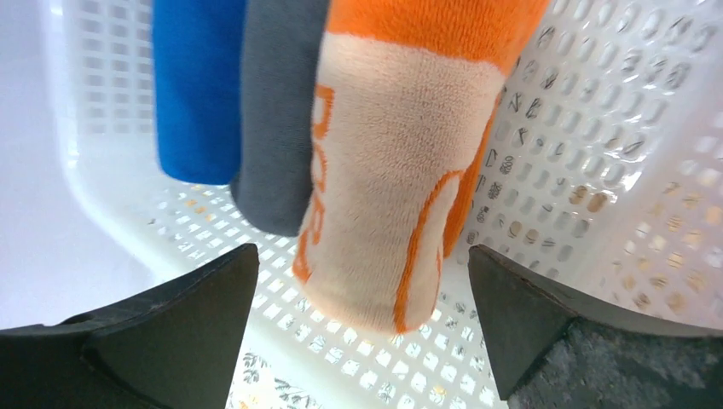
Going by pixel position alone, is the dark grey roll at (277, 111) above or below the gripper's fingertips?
above
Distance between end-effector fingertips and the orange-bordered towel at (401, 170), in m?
approx. 0.036 m
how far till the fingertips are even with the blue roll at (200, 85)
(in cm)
approx. 10.5 cm
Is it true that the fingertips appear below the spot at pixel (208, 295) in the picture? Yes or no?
no
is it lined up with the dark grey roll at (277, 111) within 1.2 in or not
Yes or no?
no
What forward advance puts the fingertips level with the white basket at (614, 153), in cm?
approx. 5.3 cm
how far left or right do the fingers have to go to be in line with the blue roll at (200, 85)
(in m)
left: 0.093 m
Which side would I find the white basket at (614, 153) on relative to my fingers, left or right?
right
